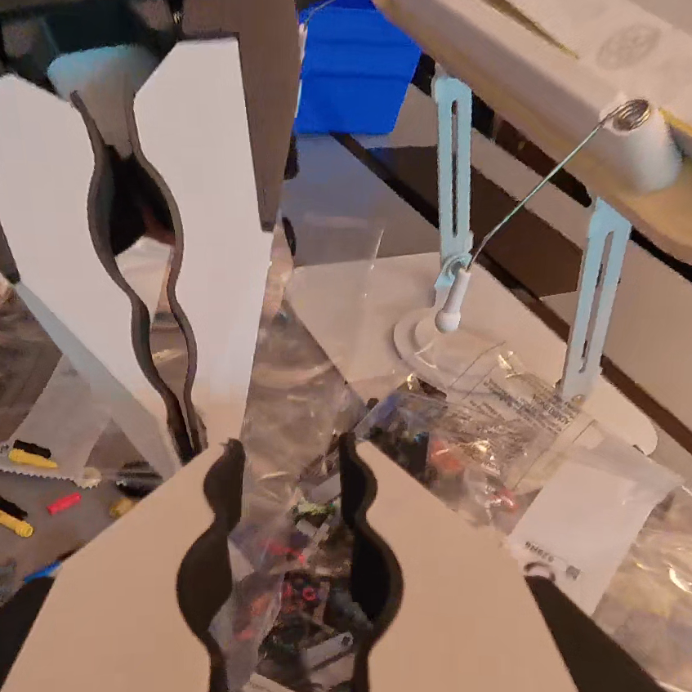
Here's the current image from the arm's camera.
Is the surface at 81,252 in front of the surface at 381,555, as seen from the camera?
nope

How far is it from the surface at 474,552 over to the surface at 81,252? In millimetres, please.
109 mm

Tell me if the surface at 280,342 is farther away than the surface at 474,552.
yep

